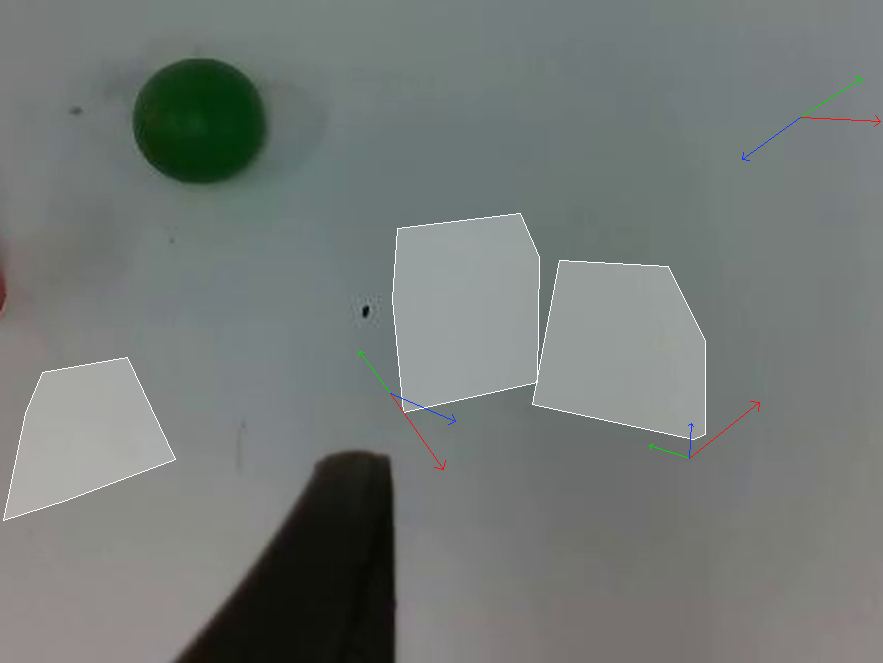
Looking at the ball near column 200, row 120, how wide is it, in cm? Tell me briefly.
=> 4.5 cm or so.
